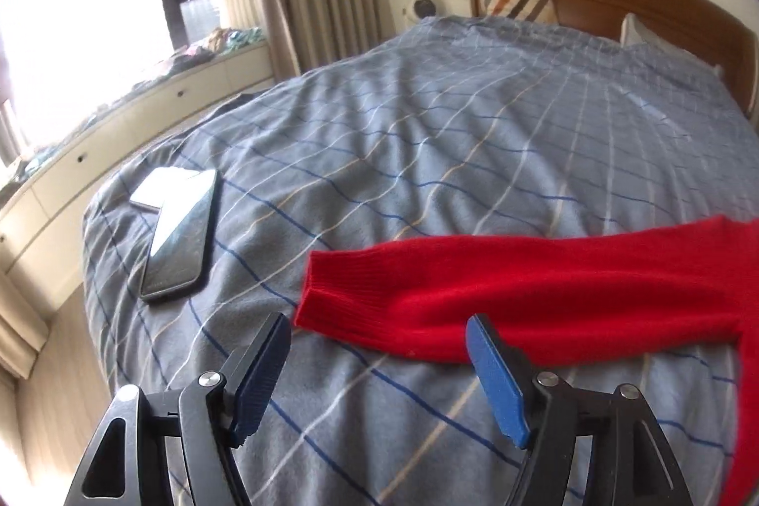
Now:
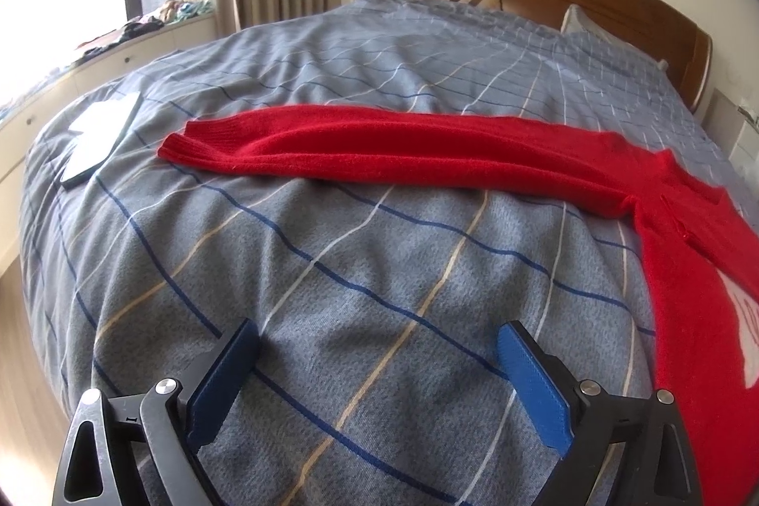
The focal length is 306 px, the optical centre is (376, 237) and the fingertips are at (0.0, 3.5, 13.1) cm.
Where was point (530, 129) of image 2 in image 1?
[666, 244]
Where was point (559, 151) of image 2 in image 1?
[691, 272]
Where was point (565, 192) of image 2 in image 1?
[700, 337]
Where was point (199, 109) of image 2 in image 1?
[315, 224]
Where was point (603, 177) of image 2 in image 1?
[723, 298]
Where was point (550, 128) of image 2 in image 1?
[678, 234]
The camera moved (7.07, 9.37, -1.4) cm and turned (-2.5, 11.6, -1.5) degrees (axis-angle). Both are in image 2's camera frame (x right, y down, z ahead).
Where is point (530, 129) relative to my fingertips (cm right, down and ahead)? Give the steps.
In image 1: (666, 244)
Lens distortion: too large to triangulate
Depth by eye ~ 22.1 cm
Right of the camera ~ 12.9 cm
Down from the camera ~ -9.0 cm
From the fingertips = (right, down, depth) - fingertips = (12.9, -9.0, 22.1) - (0.0, 3.5, 13.1) = (12.9, -12.5, 9.0) cm
Is that point where the fingertips would close? no
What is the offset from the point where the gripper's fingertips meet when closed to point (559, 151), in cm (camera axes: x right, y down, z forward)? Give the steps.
In image 1: (691, 272)
Lens distortion: too large to triangulate
Depth by eye ~ 20.0 cm
Right of the camera ~ 14.2 cm
Down from the camera ~ -6.7 cm
From the fingertips = (right, down, depth) - fingertips = (14.2, -6.7, 20.0) - (0.0, 3.5, 13.1) = (14.2, -10.2, 6.9) cm
Is that point where the fingertips would close? no
